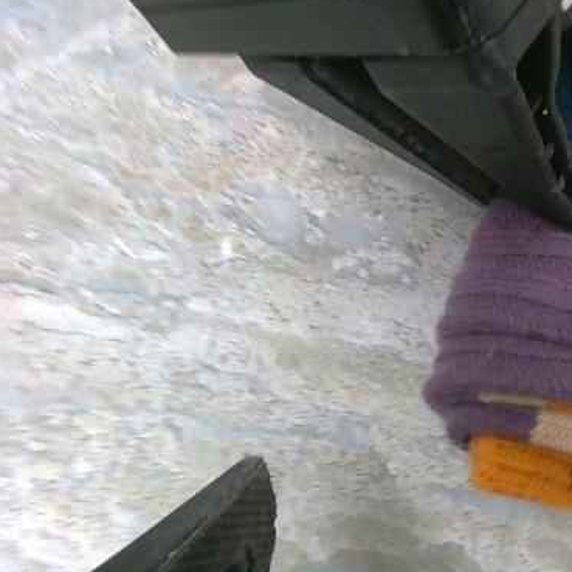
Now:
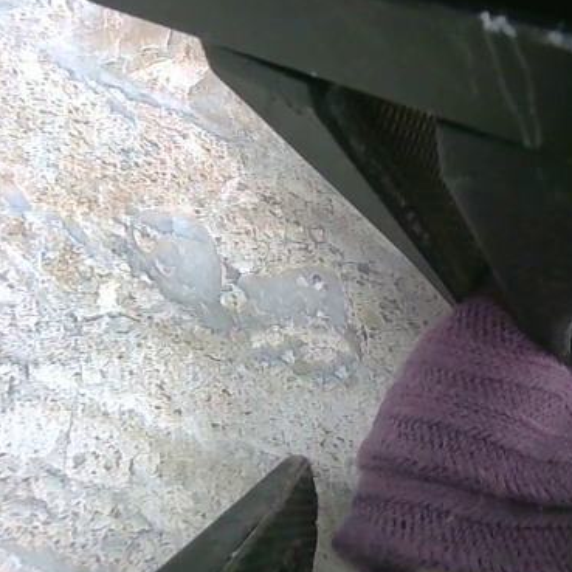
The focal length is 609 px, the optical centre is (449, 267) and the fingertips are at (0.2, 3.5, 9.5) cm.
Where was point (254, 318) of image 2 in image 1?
[333, 248]
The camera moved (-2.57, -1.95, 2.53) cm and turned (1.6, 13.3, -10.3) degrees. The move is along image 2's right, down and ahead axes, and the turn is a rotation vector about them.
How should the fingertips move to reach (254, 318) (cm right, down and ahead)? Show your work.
Same point in image 1: (333, 248)
Lens distortion: small
With the camera's turn undone = (333, 248) rotated by (-1.6, -13.3, 10.3) degrees = (182, 229)
Parallax in y = 229 - 318 = -89 px
Pixels from centre = 229 - 267 = -38 px
Depth = (focal length · move down - pixels from centre · move ahead) / parallax = (609 · (-1.95) - (-38) · 2.53) / (-89) = (-1187.55 - (-96.14)) / (-89) = -1091.41 / (-89) = 12.3 cm
Right of the camera = (x - centre x) · depth / focal length = (254 - 449) · 12.3 / 609 = -3.9 cm
Down from the camera = (y - centre y) · depth / focal length = (318 - 267) · 12.3 / 609 = 1.0 cm
Offset = (right, down, depth) - fingertips = (-3.9, 1.0, 12.3) - (0.2, 3.5, 9.5) = (-4.1, -2.5, 2.8) cm
Is that point where the fingertips would close? no
